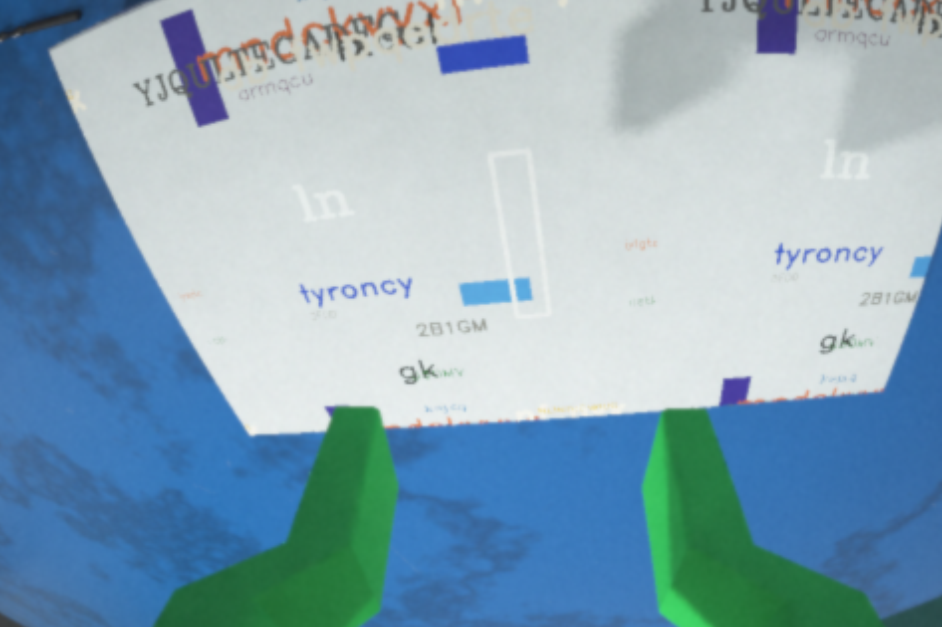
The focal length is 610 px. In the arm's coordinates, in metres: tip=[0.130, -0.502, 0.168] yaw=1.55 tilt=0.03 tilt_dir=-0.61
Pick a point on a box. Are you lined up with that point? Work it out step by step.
Box: pixel (546, 154)
Where the gripper would land: (526, 209)
Gap right in the picture: about 0.004 m
Gap up in the picture: about 0.015 m
Picture right, in the arm's axes = (cos(yaw), sin(yaw)) = (cos(1.55), sin(1.55)) = (0.021, 1.000)
Picture up, in the arm's axes = (-sin(yaw), cos(yaw)) = (-1.000, 0.021)
Move = gap right * picture right + gap up * picture up = 0.004 * (0.021, 1.000) + 0.015 * (-1.000, 0.021) = (-0.015, 0.004) m
Goal = tip + move = (0.130, -0.502) + (-0.015, 0.004) = (0.115, -0.498) m
Length of the move = sqrt((-0.015)^2 + 0.004^2) = 0.016 m
Lined up (within 0.02 m)? 0.016 < 0.02, so yes
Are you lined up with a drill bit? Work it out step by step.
Drill bit: pixel (32, 28)
Where the gripper would land: (526, 209)
Gap right in the picture: about -0.156 m
Gap up in the picture: about 0.060 m
Picture right, in the arm's axes = (cos(yaw), sin(yaw)) = (cos(1.55), sin(1.55)) = (0.021, 1.000)
Picture up, in the arm's axes = (-sin(yaw), cos(yaw)) = (-1.000, 0.021)
Move = gap right * picture right + gap up * picture up = -0.156 * (0.021, 1.000) + 0.060 * (-1.000, 0.021) = (-0.063, -0.155) m
Goal = tip + move = (0.130, -0.502) + (-0.063, -0.155) = (0.067, -0.657) m
Length of the move = sqrt((-0.063)^2 + (-0.155)^2) = 0.167 m
Lined up (within 0.02 m)? 0.167 >= 0.02, so no
